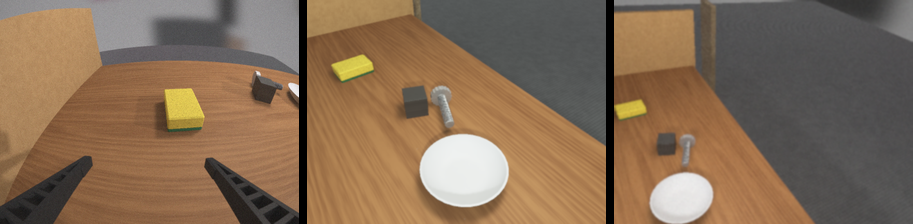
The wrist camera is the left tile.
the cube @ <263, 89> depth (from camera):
0.236 m
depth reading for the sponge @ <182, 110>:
0.209 m
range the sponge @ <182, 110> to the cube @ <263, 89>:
0.228 m
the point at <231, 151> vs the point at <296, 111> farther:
the point at <296, 111>
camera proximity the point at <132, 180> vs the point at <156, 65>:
the point at <132, 180>
